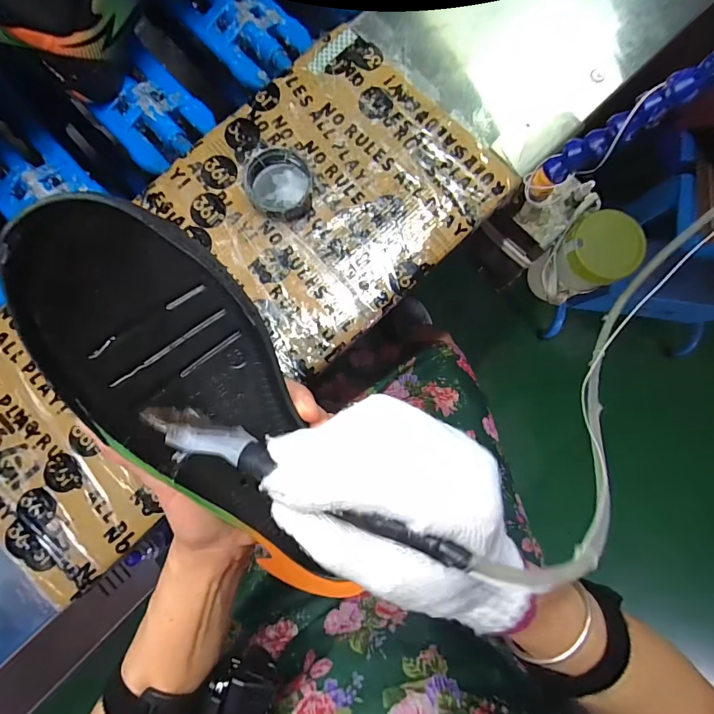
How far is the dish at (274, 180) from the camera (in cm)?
38.2
